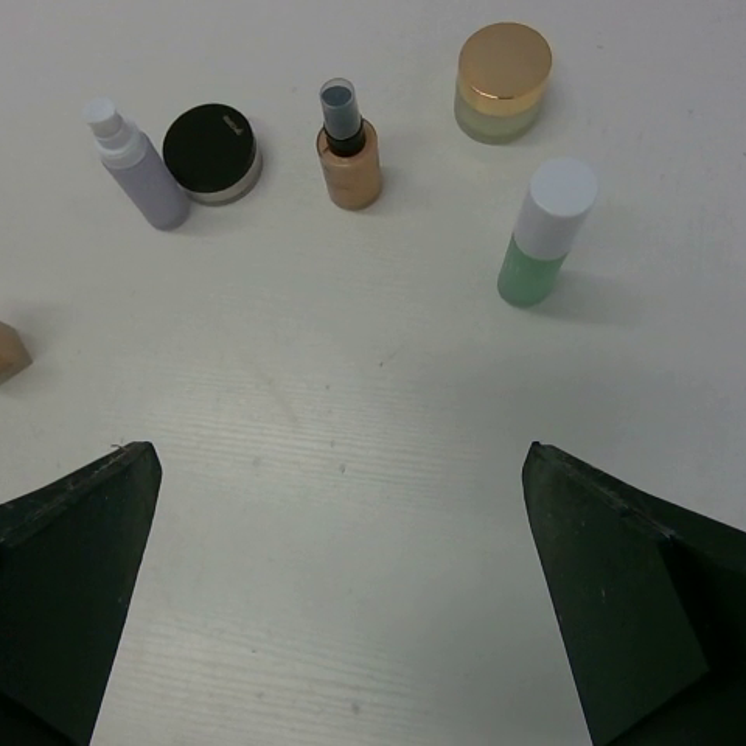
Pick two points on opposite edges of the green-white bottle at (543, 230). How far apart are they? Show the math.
True size ≈ 2.8 cm
Edges: (517, 218), (570, 244)
Size in the image = √((570 - 517)² + (244 - 218)²) = 59 px
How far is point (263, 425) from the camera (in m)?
0.377
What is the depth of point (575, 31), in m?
0.416
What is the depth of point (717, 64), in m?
0.398
